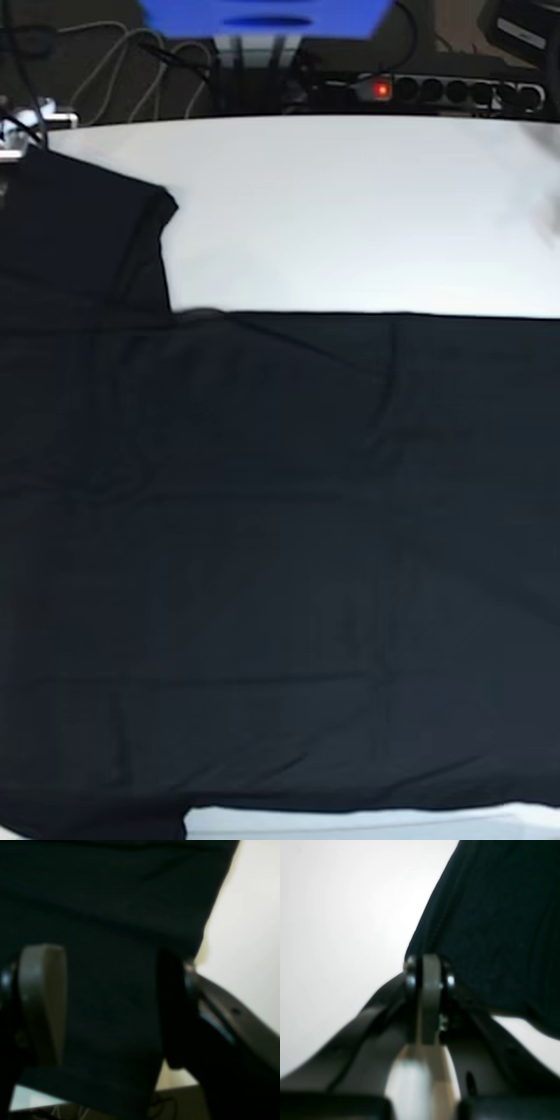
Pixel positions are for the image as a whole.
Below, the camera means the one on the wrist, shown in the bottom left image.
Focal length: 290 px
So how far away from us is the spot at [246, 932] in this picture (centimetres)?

Approximately 20.9 centimetres.

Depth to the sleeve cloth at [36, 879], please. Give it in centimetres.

Approximately 17.9 centimetres.

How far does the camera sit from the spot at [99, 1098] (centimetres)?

Approximately 15.8 centimetres.

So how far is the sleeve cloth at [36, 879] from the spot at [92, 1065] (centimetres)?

Approximately 12.1 centimetres.

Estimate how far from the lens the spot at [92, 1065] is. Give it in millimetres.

Approximately 161 millimetres.

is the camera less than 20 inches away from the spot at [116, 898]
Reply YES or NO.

YES.

